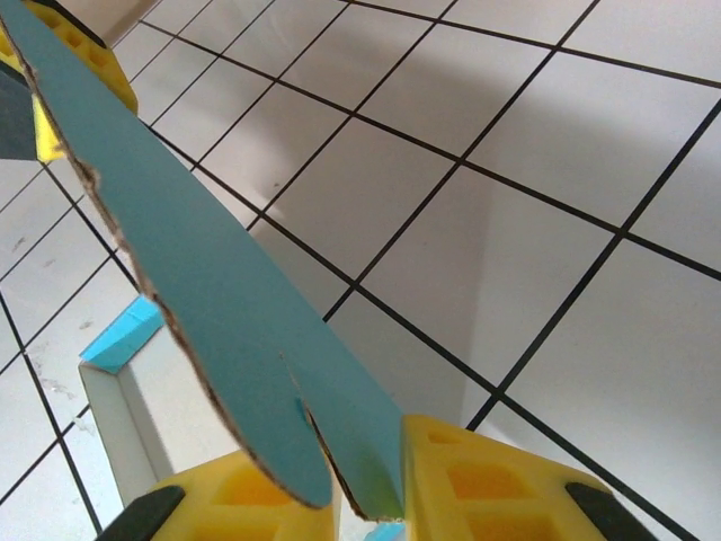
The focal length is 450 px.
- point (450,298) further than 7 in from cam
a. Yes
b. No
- a
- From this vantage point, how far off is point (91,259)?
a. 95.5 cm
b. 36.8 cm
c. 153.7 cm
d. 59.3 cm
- b
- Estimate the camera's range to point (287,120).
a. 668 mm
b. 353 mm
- b
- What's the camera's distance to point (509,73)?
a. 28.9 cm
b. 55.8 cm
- a
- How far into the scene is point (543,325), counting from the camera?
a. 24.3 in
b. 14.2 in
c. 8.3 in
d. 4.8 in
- c
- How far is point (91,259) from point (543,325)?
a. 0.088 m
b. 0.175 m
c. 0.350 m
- c
